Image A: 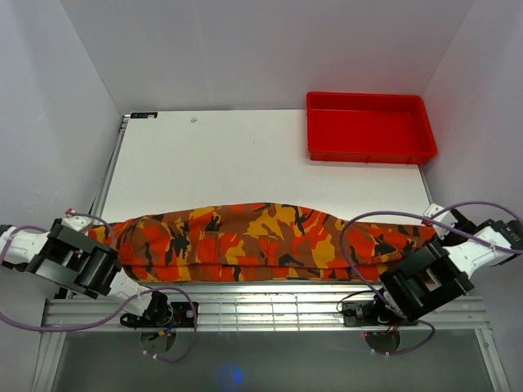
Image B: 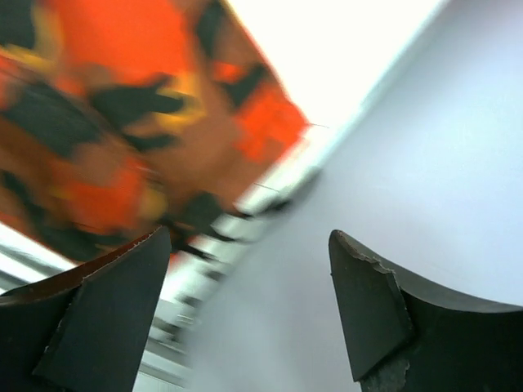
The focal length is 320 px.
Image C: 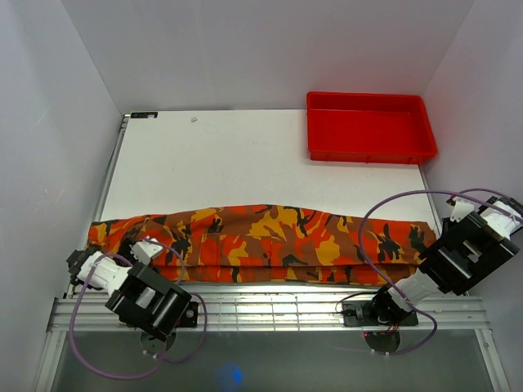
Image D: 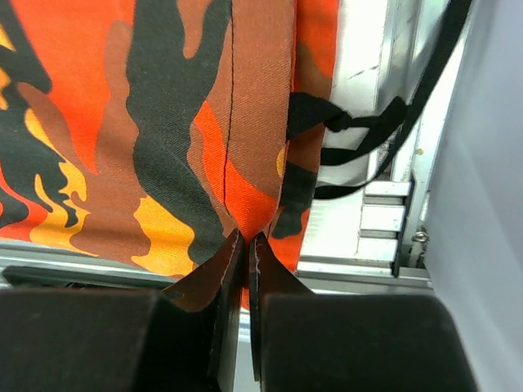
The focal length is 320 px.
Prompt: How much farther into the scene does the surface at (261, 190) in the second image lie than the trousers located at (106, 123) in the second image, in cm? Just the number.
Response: 7.1

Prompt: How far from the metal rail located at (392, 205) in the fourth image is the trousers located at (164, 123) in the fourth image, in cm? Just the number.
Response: 14.4

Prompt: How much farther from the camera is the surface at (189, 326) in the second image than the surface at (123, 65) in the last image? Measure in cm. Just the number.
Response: 15.3

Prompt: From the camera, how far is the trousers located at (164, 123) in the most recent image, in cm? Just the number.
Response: 14.5

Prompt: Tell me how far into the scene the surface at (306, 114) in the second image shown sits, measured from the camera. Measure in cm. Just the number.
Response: 24.6

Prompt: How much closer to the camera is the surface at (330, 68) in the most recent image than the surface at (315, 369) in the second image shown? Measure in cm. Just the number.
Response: 6.0

